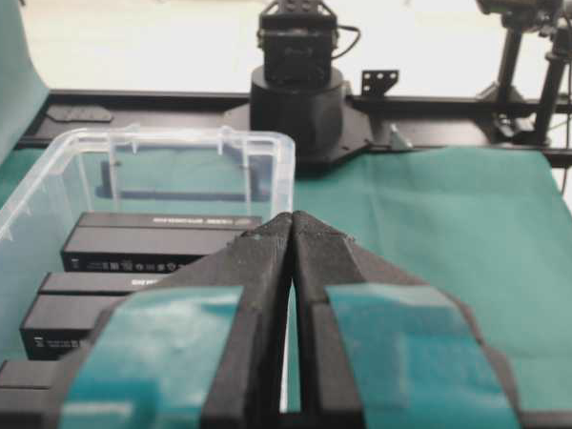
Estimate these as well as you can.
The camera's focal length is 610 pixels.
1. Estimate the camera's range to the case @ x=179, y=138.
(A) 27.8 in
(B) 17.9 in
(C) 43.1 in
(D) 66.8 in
(B)
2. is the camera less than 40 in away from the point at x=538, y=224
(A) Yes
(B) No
(A)
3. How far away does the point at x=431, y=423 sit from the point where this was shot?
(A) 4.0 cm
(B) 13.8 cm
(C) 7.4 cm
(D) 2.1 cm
(C)
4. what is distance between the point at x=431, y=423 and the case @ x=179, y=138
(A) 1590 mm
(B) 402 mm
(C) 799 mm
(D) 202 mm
(B)
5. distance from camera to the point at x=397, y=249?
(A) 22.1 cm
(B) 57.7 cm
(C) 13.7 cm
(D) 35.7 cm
(B)
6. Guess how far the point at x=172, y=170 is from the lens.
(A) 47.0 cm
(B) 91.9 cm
(A)
